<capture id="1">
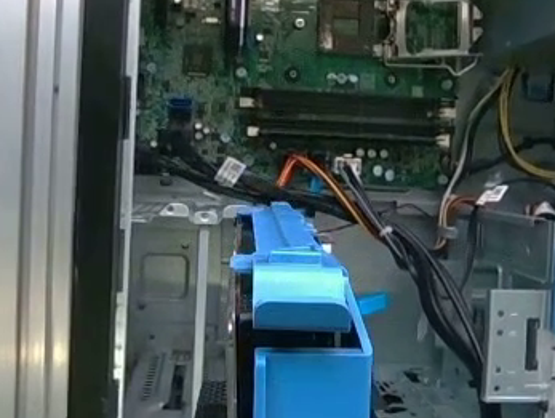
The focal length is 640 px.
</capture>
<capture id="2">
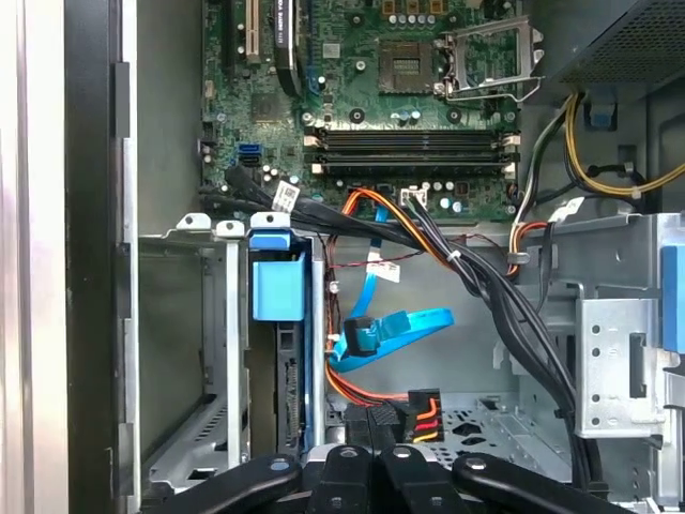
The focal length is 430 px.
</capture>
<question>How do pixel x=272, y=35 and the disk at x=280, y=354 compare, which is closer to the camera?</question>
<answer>disk at x=280, y=354</answer>
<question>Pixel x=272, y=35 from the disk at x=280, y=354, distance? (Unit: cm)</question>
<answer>25.6</answer>
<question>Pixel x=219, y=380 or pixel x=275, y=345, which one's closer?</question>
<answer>pixel x=275, y=345</answer>
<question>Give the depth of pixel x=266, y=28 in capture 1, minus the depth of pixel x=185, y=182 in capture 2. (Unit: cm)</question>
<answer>17.7</answer>
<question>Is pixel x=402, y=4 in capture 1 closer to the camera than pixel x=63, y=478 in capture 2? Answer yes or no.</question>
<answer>no</answer>
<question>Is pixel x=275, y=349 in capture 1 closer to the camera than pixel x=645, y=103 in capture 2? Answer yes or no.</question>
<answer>yes</answer>
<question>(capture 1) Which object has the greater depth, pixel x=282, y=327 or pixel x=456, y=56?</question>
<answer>pixel x=456, y=56</answer>
